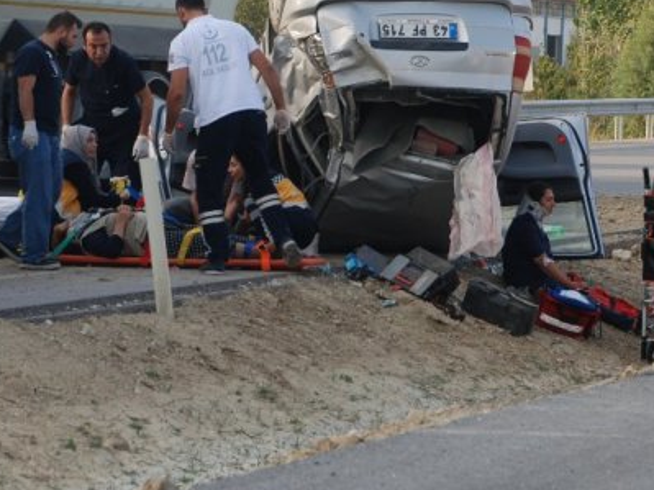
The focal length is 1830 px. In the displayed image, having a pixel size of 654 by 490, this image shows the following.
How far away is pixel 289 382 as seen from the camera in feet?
33.1

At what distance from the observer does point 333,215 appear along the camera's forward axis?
13941 mm

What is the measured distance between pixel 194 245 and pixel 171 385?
366 centimetres

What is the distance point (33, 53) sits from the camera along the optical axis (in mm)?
12457

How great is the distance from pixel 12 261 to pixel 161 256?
307cm

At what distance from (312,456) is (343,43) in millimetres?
6139

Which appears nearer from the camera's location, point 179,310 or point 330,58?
point 179,310

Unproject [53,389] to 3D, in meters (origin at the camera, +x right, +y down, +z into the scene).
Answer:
(-1.32, 0.69, 8.85)

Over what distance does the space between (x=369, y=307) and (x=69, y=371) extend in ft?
11.4

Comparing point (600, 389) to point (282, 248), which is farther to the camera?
point (282, 248)

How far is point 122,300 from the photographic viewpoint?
36.4 ft

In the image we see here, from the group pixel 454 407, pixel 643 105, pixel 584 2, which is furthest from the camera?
pixel 584 2

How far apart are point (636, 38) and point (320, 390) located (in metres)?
36.9

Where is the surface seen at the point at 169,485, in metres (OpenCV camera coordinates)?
(-0.60, 0.92, 6.99)

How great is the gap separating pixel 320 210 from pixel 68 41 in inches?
92.6

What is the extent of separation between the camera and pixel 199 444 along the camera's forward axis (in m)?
8.70

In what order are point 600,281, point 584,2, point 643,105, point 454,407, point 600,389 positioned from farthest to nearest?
1. point 584,2
2. point 643,105
3. point 600,281
4. point 454,407
5. point 600,389

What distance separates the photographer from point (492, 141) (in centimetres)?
1354

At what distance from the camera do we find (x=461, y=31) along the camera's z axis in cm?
1308

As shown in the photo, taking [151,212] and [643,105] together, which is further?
[643,105]

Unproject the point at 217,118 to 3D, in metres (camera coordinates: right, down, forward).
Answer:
(-0.73, -0.84, 12.13)

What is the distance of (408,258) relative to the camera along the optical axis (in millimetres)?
13101

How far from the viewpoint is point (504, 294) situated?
12670 mm
